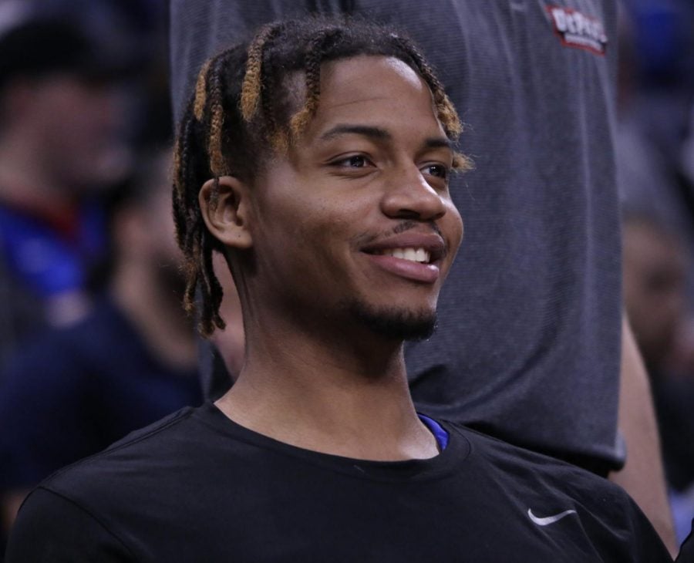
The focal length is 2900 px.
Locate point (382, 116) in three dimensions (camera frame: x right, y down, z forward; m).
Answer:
(0.05, -0.25, 4.40)

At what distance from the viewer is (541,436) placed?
191 inches

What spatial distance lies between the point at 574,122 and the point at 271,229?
898mm

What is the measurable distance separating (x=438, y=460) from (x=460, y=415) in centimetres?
50

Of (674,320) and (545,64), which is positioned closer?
(545,64)

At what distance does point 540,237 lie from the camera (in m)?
4.95

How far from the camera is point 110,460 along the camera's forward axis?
4.05 meters

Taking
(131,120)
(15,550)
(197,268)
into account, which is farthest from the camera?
(131,120)

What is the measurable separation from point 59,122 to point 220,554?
685 centimetres

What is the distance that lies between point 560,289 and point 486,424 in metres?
0.31

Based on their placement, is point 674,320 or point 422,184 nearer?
point 422,184

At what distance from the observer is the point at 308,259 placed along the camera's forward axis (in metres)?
4.30

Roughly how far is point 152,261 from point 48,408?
913 millimetres

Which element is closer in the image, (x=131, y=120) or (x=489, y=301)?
(x=489, y=301)

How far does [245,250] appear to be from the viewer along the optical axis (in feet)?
14.7

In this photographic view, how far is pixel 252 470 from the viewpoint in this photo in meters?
4.01

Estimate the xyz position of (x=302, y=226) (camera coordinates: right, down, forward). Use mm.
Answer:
(-66, -82, 4293)

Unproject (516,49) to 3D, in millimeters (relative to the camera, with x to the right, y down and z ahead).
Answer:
(290, -396, 4969)

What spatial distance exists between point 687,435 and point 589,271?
529 centimetres

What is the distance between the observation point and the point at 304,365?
437 cm

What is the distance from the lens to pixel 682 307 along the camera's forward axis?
11.5 m

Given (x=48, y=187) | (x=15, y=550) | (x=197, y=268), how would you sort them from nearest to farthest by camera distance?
(x=15, y=550) < (x=197, y=268) < (x=48, y=187)

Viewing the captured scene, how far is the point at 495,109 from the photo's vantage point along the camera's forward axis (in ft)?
15.9
